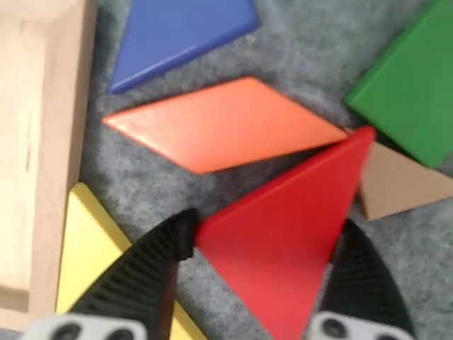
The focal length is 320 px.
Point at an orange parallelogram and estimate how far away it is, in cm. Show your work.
Position in the image: (226, 125)
Edges: (217, 85), (236, 166)
Apparent size = √((236 − 217)² + (166 − 85)²) = 83 px
True size ≈ 2.6 cm
Distance from the camera = focal length × true size / apparent size = 320 × 2.6 / 83 = 10.0 cm
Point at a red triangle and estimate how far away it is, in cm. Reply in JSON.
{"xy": [283, 241], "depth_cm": 11.0}
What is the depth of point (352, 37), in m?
0.098
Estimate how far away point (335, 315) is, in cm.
7.4
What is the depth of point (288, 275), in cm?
11.5
